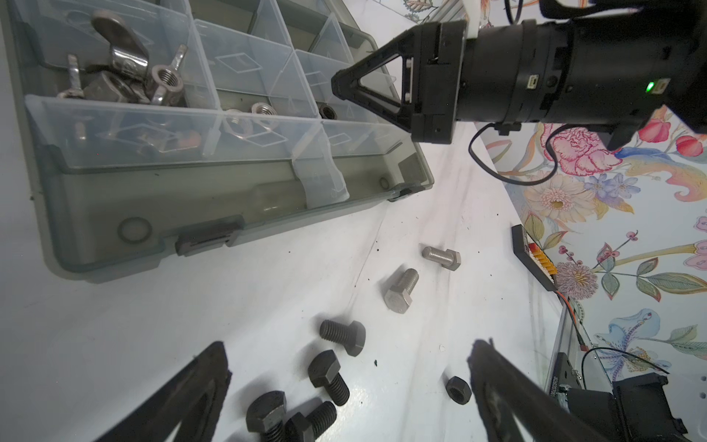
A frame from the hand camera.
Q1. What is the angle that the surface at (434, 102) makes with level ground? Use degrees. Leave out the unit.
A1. 83

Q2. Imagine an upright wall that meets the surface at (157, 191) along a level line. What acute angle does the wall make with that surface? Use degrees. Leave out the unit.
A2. 88

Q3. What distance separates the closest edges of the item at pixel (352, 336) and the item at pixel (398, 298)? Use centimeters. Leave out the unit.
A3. 4.8

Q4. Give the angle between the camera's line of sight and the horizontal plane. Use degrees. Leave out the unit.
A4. 47

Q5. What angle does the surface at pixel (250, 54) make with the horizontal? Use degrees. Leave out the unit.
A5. 89

